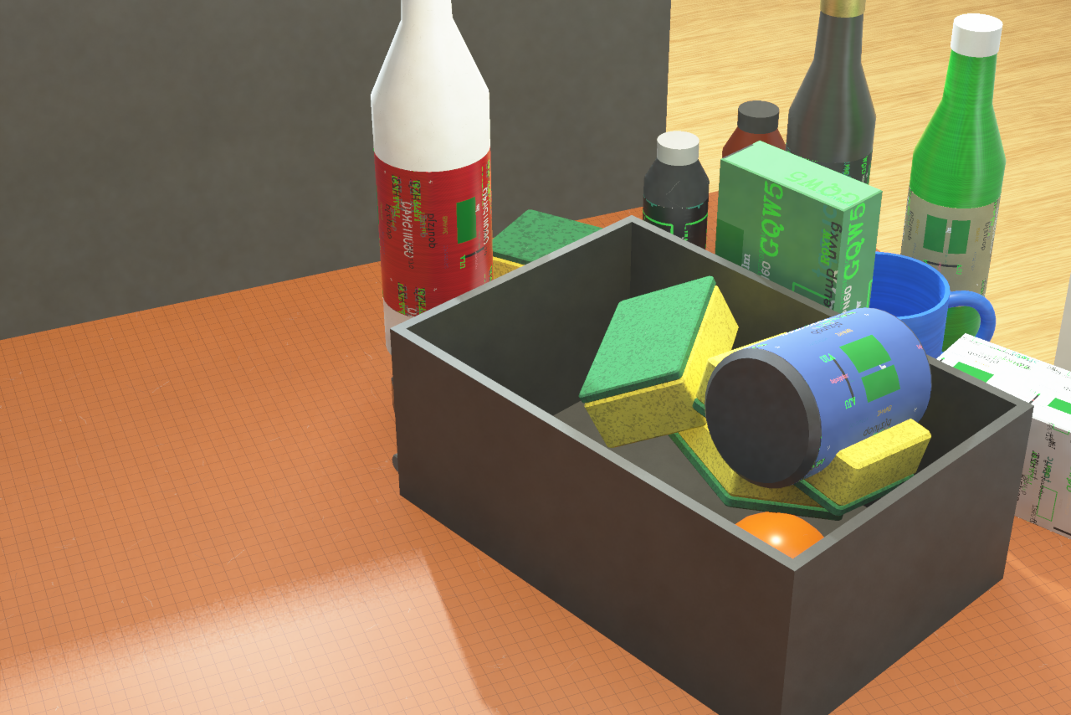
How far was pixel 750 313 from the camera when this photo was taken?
3.469ft

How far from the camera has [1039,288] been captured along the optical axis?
100.21 inches

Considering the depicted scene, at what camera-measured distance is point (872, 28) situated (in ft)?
11.110

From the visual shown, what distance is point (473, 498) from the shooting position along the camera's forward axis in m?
1.003

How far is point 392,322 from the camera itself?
1180mm

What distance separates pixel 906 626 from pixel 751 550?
144 millimetres

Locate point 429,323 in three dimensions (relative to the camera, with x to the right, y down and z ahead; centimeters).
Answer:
(-6.2, -2.0, 101.2)

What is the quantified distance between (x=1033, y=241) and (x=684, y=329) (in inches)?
71.82

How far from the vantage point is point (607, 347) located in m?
1.006

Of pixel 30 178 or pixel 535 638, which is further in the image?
pixel 30 178

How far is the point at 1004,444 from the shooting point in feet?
3.030

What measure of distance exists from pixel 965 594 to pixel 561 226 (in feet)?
1.468

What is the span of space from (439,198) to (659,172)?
0.202m

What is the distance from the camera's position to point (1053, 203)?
2771mm

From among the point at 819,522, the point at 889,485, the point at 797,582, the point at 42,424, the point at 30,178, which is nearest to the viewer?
the point at 797,582

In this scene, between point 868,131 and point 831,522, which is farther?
point 868,131

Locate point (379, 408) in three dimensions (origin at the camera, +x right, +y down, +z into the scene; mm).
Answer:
(-103, 33, 1144)
